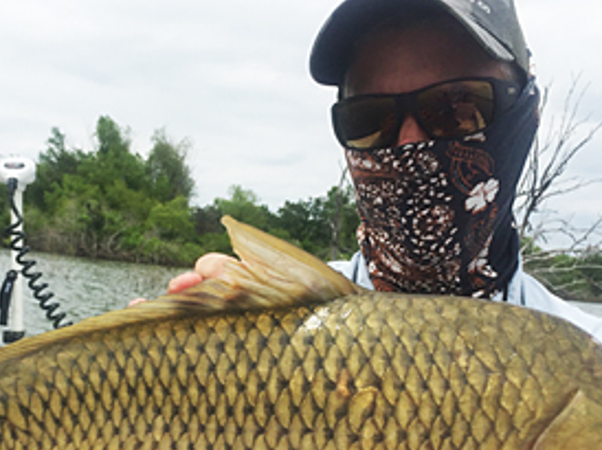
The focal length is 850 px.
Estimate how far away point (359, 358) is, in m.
0.519
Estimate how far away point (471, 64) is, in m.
0.737
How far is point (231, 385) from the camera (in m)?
0.527
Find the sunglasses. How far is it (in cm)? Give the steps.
Position in the image: (425, 108)
Edges: (332, 126), (519, 93)
Apparent size = √((519 − 332)² + (126 − 93)²) = 190 px
Physical size ≈ 16.2 cm
Depth = focal length × physical size ÷ apparent size = 850 × 16.2 ÷ 190 = 72.5 cm
